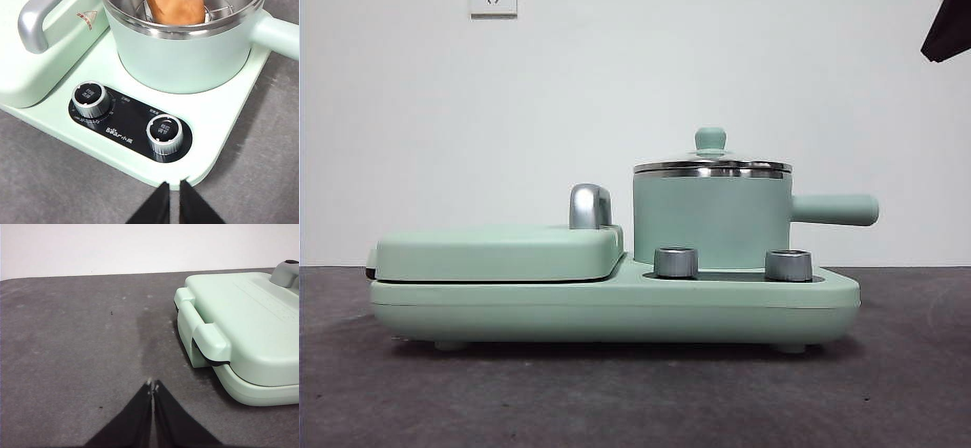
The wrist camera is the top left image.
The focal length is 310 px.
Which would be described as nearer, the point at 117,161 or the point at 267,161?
the point at 117,161

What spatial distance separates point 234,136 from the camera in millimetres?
349

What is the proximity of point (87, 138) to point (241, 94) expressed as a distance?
16.1cm

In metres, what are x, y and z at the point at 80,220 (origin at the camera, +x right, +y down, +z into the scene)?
(-0.070, 0.111, 0.317)

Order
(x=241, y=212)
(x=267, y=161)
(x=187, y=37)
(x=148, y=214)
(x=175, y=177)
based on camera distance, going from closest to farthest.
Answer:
(x=148, y=214) → (x=187, y=37) → (x=175, y=177) → (x=241, y=212) → (x=267, y=161)

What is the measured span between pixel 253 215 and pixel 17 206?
0.801 ft

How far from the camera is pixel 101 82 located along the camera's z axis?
1.111 ft

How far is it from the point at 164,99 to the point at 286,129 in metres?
0.15

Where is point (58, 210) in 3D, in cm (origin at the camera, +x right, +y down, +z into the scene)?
(-9.4, 10.2, 32.6)

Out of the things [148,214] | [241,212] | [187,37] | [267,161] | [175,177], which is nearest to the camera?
[148,214]

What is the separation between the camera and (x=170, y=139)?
0.27m

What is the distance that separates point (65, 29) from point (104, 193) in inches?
7.05

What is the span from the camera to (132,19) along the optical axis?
25.5 centimetres

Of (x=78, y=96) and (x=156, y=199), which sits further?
(x=78, y=96)

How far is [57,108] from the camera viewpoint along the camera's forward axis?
0.33 metres

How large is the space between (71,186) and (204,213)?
27.1 centimetres

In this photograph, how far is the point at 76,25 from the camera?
0.34 m

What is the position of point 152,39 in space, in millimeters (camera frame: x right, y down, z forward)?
(3, -62, 260)

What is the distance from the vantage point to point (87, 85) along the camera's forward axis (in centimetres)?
31.1

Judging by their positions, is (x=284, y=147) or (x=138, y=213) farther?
(x=284, y=147)

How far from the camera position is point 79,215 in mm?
320

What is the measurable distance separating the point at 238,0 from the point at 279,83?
0.12 m

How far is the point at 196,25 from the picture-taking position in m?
0.24
